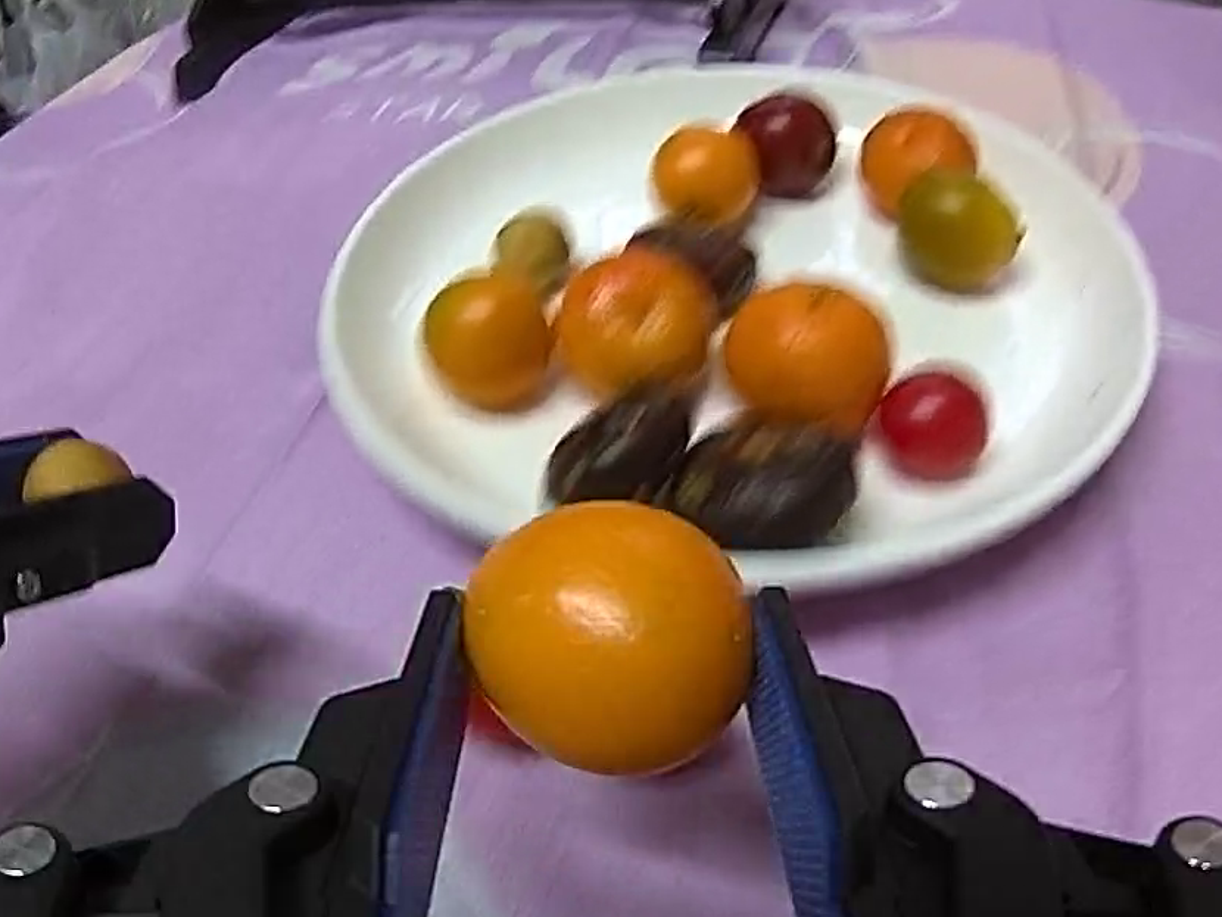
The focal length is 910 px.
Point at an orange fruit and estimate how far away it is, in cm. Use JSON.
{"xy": [810, 352], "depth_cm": 22.3}
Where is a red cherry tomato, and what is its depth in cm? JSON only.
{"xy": [932, 418], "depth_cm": 21.4}
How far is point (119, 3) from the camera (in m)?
1.27
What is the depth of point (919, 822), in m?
0.07
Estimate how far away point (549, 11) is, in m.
0.50
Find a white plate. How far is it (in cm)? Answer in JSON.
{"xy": [1063, 346], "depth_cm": 25.4}
